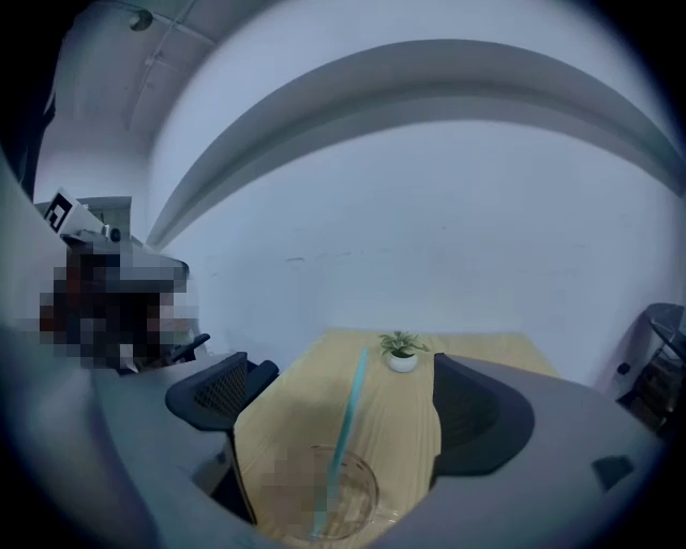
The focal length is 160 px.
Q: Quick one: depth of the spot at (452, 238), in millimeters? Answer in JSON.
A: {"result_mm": 352}
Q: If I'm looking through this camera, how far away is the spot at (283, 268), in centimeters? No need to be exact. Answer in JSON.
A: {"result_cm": 56}
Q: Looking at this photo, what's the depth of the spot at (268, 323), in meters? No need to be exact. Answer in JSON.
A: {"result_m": 0.66}
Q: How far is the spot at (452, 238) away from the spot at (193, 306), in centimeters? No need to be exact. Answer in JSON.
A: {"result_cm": 167}
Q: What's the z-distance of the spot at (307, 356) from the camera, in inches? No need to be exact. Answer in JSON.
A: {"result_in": 15}
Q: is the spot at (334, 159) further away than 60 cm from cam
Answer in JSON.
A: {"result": false}
